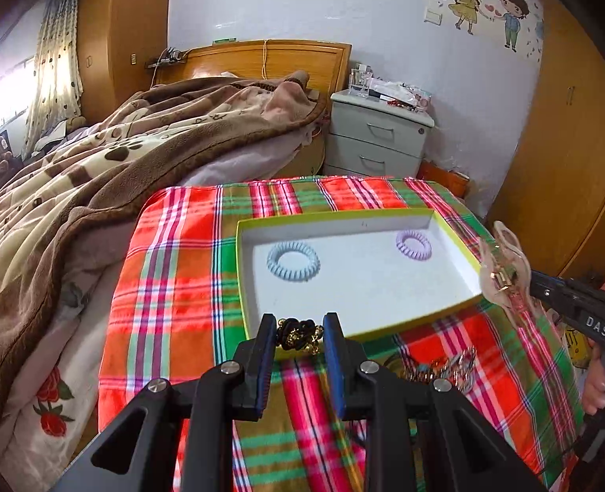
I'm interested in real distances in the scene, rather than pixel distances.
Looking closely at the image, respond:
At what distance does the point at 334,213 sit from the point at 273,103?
71.5 cm

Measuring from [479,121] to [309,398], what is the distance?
1492mm

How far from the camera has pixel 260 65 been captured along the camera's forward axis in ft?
3.705

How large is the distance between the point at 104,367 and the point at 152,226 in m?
0.203

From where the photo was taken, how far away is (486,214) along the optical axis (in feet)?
3.999

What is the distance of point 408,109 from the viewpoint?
31.73 inches

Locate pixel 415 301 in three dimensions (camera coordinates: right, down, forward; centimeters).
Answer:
(12.4, 5.9, 24.2)

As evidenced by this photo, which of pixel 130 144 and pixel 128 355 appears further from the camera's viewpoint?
pixel 130 144

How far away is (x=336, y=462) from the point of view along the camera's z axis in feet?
0.417

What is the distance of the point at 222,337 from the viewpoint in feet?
0.645

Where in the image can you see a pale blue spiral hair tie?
(293, 261)

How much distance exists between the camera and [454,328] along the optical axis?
219 millimetres

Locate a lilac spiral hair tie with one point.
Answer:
(413, 244)

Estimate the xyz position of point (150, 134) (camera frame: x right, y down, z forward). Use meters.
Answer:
(-0.518, -0.393, 0.656)

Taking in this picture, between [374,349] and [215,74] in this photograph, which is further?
[215,74]

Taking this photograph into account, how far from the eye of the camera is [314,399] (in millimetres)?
164

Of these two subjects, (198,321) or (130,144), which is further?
(130,144)

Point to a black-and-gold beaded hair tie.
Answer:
(298, 333)

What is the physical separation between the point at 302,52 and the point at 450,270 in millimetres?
1327

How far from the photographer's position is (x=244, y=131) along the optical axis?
0.573m
